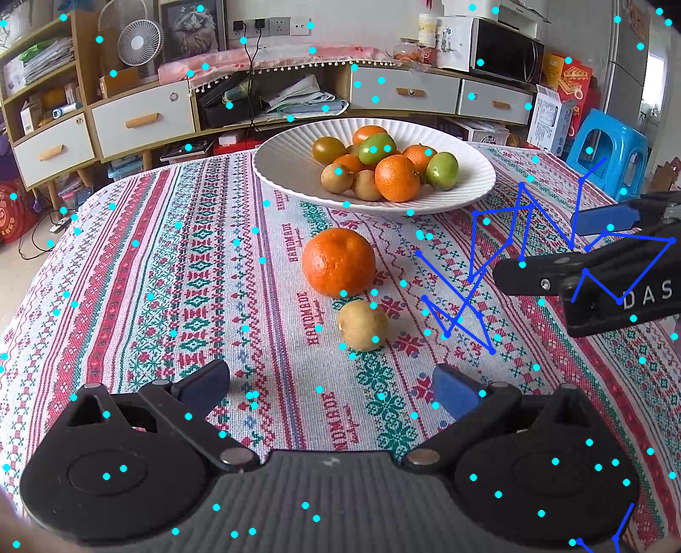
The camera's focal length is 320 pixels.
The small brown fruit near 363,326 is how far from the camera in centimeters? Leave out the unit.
15
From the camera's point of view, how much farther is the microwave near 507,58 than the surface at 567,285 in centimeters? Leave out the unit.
83
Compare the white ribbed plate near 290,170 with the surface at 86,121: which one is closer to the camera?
white ribbed plate near 290,170
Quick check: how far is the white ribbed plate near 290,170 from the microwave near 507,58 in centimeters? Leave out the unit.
134
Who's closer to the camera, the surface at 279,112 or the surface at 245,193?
surface at 245,193
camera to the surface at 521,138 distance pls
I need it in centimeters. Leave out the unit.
124
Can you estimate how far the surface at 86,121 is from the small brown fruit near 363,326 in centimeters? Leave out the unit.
117
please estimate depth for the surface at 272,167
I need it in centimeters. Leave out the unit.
25
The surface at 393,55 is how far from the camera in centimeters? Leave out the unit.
106
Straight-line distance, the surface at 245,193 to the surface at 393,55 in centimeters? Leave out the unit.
124
